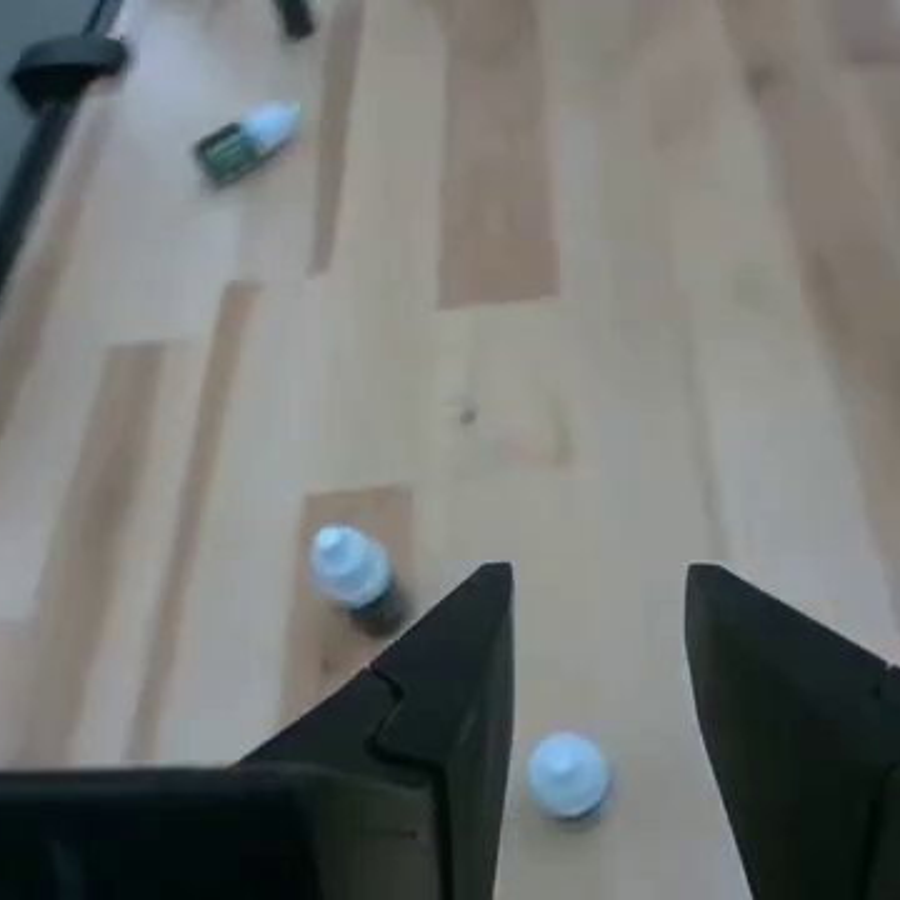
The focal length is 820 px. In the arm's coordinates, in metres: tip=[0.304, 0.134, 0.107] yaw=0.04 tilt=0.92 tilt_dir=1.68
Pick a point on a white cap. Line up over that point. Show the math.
White cap: at (566, 766)
Going straight down, the gripper lands at: (604, 746)
Offset right in the image ≈ -0.008 m
Offset up in the image ≈ -0.007 m
Image right, in the arm's axes = (cos(yaw), sin(yaw)) = (cos(0.04), sin(0.04)) = (0.999, 0.040)
Image up, in the arm's axes = (-sin(yaw), cos(yaw)) = (-0.040, 0.999)
Move = offset right · image right + offset up · image up = -0.008 · (0.999, 0.040) + (-0.007) · (-0.040, 0.999) = (-0.008, -0.007) m
New position = tip + move = (0.304, 0.134) + (-0.008, -0.007) = (0.296, 0.127) m
Length of the move = √((-0.008)² + (-0.007)²) = 0.011 m
Already lined up (within 0.02 m)? 0.011 < 0.02, so yes
